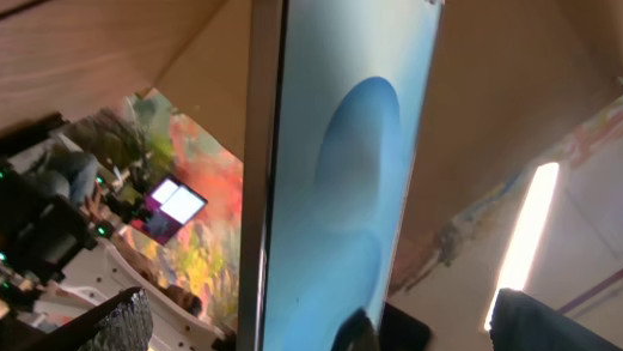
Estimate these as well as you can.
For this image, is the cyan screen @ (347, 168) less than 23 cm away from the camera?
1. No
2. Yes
2
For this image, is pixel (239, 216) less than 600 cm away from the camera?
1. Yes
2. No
1
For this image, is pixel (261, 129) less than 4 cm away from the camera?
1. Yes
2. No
2
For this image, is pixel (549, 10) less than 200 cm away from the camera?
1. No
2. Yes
2
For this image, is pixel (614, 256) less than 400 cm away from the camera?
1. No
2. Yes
2
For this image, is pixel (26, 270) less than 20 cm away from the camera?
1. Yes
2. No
2
